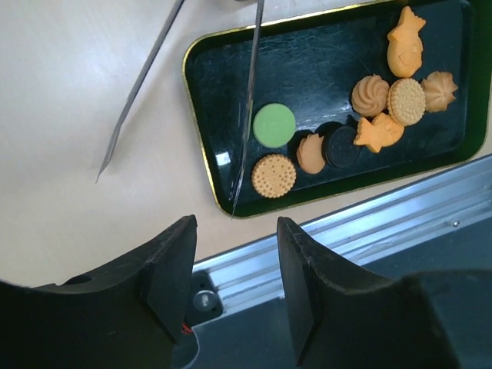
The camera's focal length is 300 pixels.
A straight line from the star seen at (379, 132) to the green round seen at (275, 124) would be 11.0 centimeters long.
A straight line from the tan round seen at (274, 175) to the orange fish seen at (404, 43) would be 18.2 centimeters long.
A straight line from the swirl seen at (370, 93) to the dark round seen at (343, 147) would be 6.1 centimeters long.
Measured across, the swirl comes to 3.4 centimeters.
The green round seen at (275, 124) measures 4.5 centimeters across.
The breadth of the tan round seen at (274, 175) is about 4.8 centimeters.
